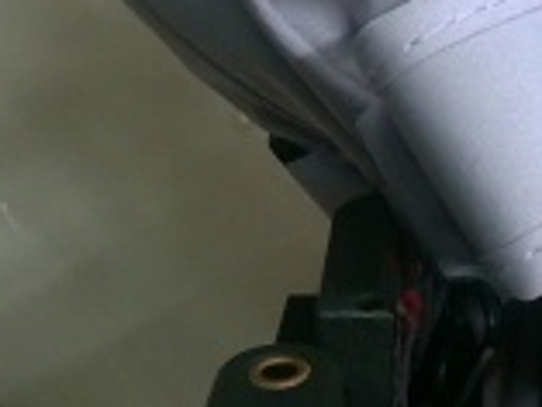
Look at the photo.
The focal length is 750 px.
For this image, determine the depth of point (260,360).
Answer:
Roughly 8 centimeters.
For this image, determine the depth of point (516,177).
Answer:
Roughly 8 centimeters.
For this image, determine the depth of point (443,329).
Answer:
Roughly 9 centimeters.
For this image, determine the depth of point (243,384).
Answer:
Roughly 7 centimeters.
